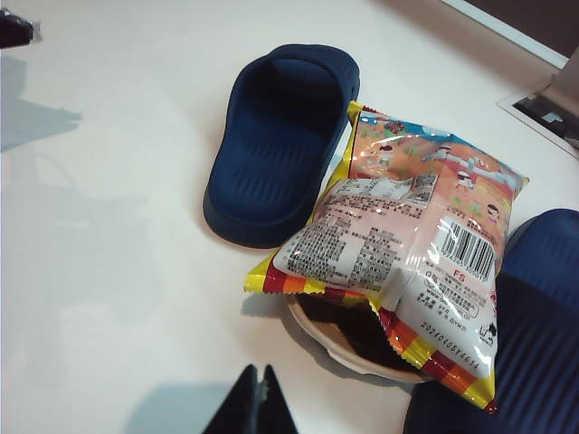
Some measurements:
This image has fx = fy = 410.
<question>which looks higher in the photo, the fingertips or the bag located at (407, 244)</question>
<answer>the bag located at (407, 244)</answer>
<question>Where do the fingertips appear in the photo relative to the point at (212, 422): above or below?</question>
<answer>above</answer>
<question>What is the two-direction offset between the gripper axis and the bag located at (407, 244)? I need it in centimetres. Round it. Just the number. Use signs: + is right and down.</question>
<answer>[6, 4]</answer>
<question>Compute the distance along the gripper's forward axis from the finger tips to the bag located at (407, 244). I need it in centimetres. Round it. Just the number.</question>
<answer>11</answer>
